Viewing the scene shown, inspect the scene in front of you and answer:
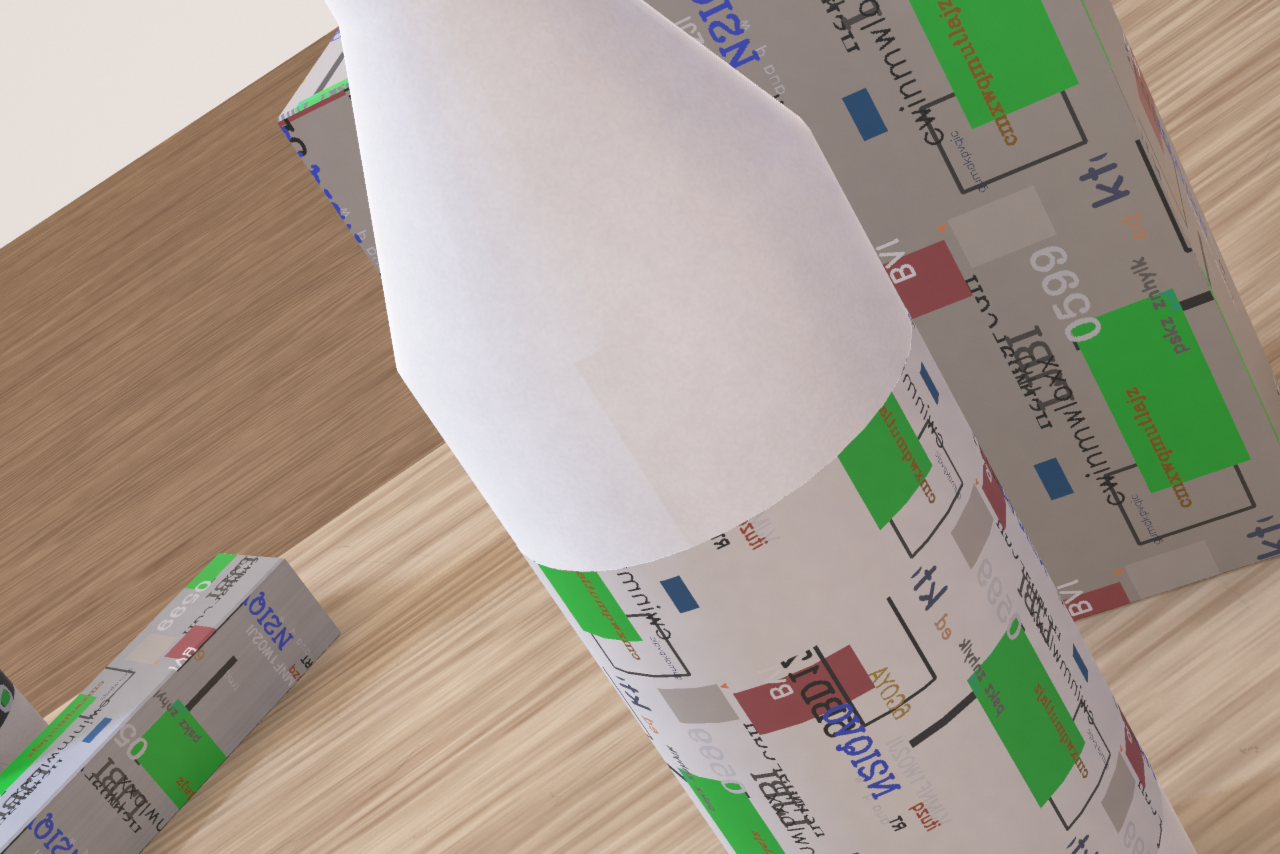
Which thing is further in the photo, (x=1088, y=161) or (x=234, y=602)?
(x=234, y=602)

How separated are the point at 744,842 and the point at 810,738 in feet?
0.113

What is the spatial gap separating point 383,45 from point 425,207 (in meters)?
0.024

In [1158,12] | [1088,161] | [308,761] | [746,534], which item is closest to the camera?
[746,534]

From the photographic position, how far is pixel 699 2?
0.404 meters

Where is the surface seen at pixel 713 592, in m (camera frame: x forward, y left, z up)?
(0.299, -0.011, -0.025)

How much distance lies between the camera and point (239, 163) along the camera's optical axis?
4032mm

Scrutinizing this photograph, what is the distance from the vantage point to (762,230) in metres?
0.283

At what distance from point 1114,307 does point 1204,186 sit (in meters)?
0.210

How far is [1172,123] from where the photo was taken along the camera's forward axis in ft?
2.182

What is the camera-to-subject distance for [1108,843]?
1.114 feet

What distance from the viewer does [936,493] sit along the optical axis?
1.012 feet

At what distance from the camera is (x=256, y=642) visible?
0.649m

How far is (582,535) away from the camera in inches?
11.78

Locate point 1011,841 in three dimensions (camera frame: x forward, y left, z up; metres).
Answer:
(0.327, -0.062, -0.070)

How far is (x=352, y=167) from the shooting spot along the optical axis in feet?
1.432

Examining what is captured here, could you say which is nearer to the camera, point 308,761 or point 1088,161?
point 1088,161

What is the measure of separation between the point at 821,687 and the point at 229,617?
0.373 meters

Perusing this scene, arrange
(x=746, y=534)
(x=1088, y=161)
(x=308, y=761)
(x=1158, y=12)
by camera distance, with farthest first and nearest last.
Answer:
(x=1158, y=12), (x=308, y=761), (x=1088, y=161), (x=746, y=534)

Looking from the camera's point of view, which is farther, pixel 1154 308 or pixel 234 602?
pixel 234 602

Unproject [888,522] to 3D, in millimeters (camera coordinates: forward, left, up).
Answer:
(302, -38, -15)

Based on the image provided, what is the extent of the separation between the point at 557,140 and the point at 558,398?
3.7cm

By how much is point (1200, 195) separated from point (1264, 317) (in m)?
0.084
